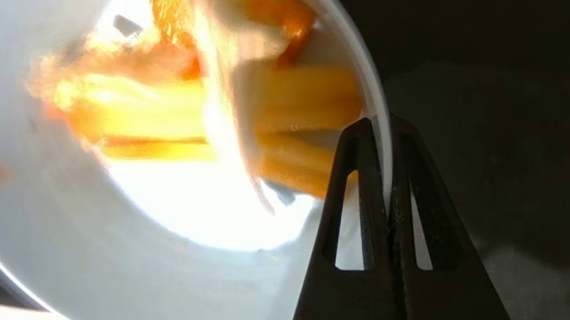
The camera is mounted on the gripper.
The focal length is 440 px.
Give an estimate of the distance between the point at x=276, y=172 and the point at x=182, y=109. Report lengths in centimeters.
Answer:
3.4cm.
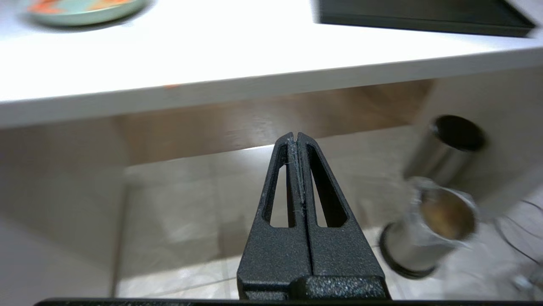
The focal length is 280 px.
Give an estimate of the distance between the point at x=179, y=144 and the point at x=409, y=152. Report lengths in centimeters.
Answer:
119.5cm.
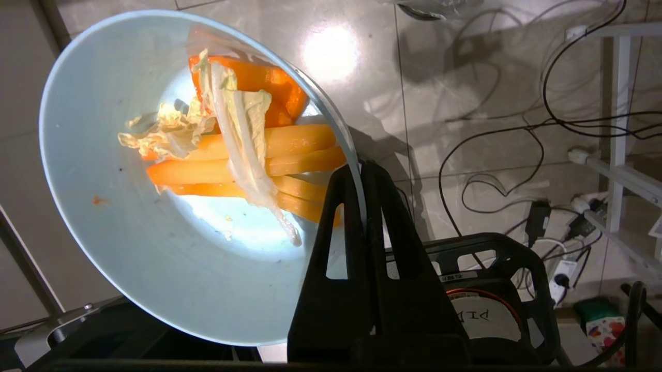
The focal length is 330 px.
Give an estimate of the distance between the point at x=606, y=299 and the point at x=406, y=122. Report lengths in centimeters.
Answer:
95.9cm.
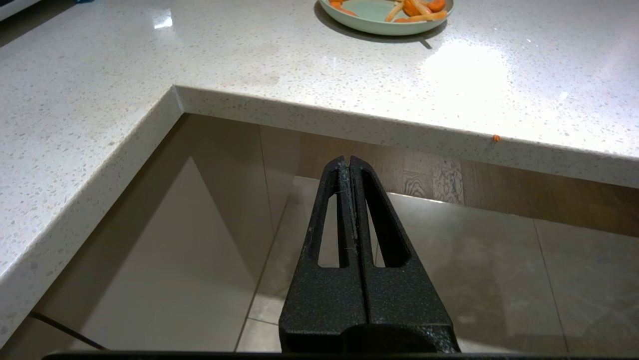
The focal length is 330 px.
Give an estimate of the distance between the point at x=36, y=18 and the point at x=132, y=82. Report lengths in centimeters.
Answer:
22.8cm.
